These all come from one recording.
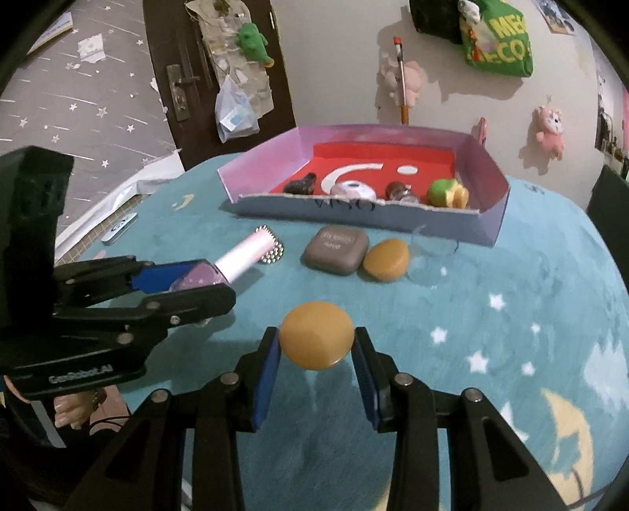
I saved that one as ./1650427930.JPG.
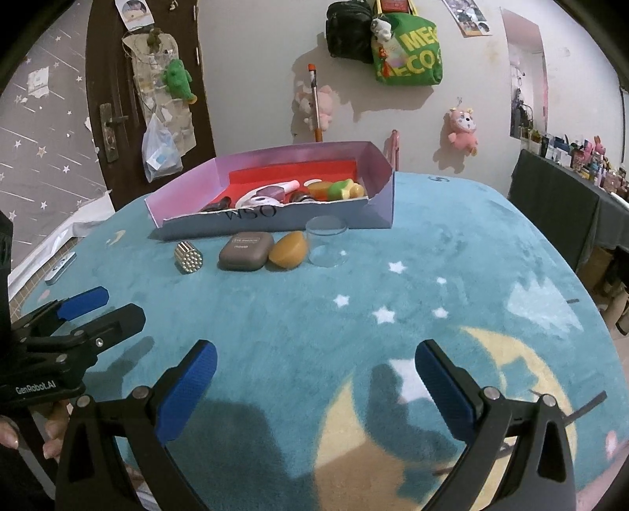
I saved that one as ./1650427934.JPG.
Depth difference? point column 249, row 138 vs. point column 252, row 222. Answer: Roughly 94.7 cm.
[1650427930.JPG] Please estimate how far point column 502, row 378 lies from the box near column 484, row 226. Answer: Estimated: 13.4 cm.
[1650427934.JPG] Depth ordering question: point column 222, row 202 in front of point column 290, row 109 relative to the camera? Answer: Yes.
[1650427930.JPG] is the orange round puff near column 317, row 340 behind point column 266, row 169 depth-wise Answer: No.
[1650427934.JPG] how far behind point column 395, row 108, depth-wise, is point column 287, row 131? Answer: About 19.8 cm.
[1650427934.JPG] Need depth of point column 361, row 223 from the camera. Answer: Estimated at 25.7 cm.
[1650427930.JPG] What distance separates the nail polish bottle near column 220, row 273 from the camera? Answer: 13.9 cm or so.
